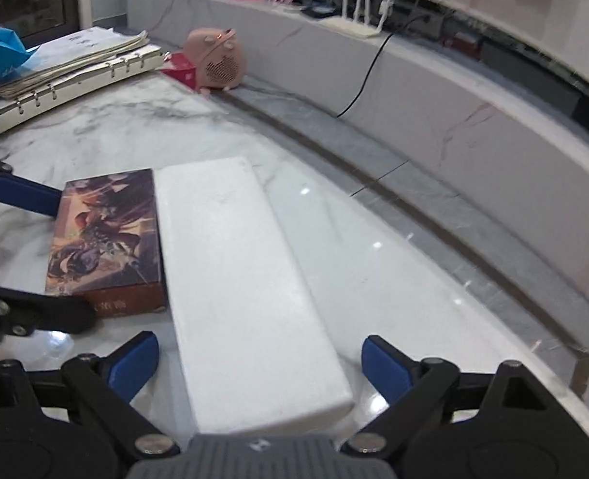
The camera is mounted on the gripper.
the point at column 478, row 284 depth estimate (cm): 78.1
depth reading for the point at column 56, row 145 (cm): 25.2
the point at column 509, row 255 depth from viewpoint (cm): 87.1
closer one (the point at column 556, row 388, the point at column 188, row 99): point at column 556, row 388
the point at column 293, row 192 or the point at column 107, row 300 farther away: point at column 293, row 192
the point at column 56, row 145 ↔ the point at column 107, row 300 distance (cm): 19.1
